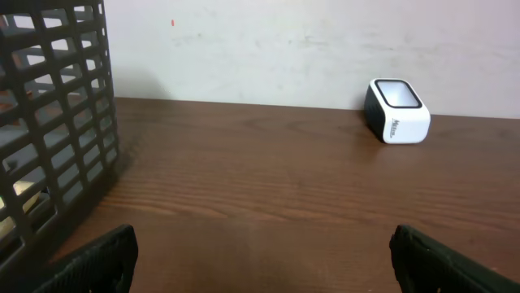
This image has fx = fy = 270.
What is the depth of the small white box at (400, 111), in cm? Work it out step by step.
Actual size ≈ 11.3 cm
Edge pixels: (365, 111), (428, 111)
Size in pixels = 428 - 365 = 63 px
Depth = focal length * actual size / size in pixels = 270 * 11.3 / 63 = 48.4 cm
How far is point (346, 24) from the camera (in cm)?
52.2
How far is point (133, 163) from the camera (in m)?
0.402
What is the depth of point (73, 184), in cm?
27.5
